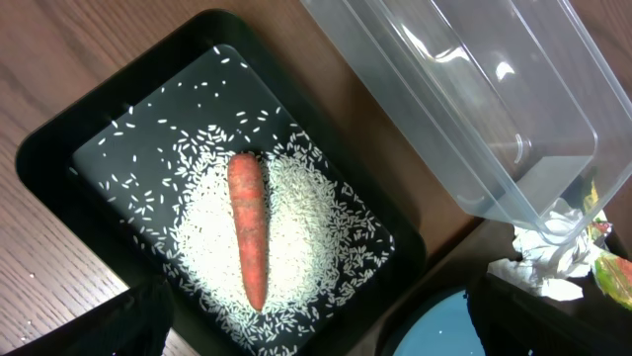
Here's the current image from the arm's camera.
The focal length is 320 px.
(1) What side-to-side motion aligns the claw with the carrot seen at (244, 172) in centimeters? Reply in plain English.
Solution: About 5.8 cm to the left.
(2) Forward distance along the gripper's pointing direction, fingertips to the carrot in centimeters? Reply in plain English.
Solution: I'd say 15.8 cm.
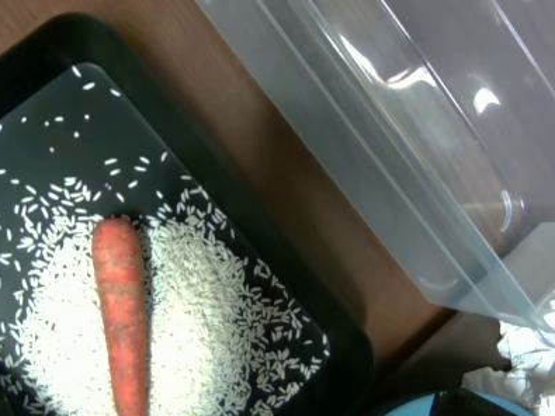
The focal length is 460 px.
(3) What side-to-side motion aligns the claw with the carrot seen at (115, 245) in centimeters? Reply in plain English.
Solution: About 5.8 cm to the left.
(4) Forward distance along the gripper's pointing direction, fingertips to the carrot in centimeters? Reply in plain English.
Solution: I'd say 15.8 cm.
